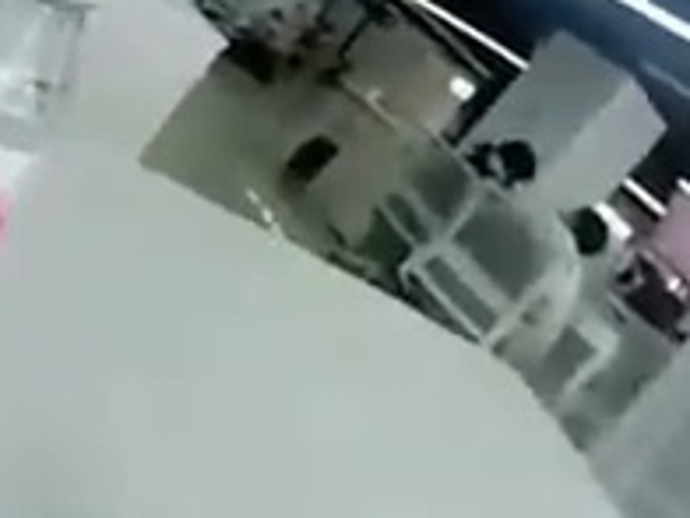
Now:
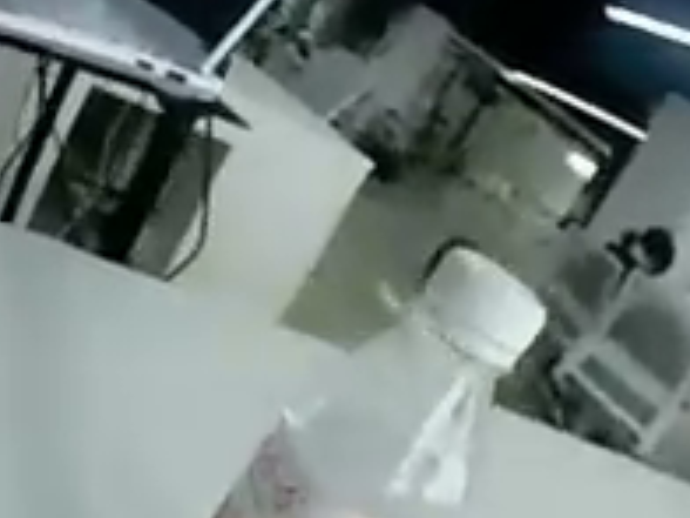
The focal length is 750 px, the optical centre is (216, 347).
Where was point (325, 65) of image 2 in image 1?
out of view
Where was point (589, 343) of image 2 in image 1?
[436, 246]
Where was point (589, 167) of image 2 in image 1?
[468, 90]
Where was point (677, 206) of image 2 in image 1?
[549, 136]
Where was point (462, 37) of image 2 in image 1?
out of view
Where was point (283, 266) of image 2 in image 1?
[128, 135]
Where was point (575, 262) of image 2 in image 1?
[433, 171]
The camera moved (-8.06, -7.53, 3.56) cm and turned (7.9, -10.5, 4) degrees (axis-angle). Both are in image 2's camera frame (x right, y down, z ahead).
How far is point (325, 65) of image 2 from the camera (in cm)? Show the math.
In image 1: out of view, so can't triangulate
Depth ≈ 265.6 cm
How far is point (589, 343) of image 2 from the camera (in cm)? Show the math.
In image 1: (436, 246)
Lens distortion: too large to triangulate
Depth ≈ 274.5 cm
